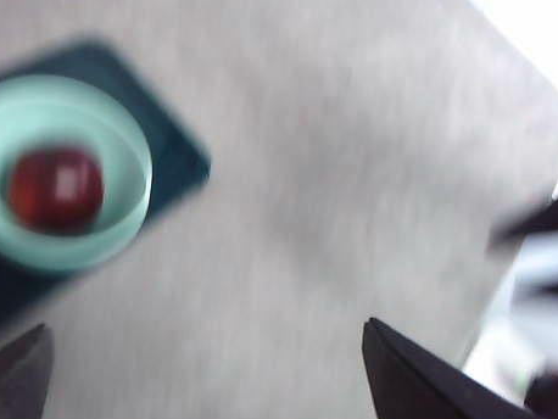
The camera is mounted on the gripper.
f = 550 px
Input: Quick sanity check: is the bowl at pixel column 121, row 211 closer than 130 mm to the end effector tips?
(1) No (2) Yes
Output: 1
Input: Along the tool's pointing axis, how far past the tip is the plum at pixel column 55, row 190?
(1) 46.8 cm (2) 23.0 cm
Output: 2
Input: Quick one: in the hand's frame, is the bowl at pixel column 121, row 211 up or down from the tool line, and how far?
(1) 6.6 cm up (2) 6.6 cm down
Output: 2
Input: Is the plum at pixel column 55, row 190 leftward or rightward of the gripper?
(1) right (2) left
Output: 2
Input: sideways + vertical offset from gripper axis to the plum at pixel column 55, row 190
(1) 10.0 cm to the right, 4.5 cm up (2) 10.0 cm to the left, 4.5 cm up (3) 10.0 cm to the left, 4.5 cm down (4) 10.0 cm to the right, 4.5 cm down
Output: 3
